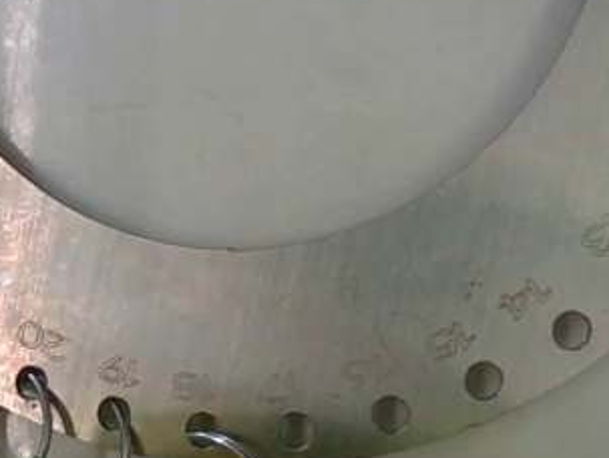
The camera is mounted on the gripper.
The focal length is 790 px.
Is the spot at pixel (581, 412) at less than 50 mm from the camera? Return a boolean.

False

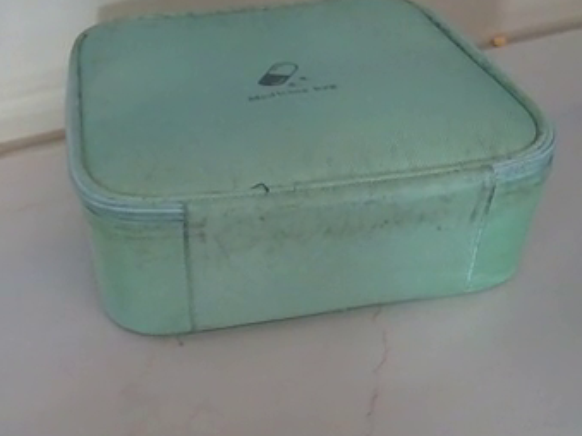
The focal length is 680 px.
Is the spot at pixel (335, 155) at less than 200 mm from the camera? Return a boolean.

False

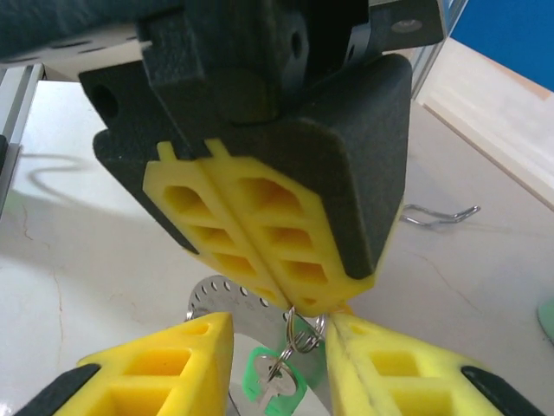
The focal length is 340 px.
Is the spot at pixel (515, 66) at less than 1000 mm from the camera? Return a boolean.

True

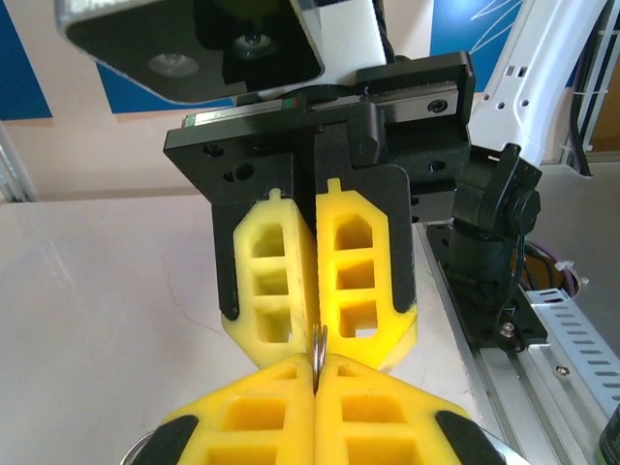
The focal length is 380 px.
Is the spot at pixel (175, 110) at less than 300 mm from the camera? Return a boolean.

False

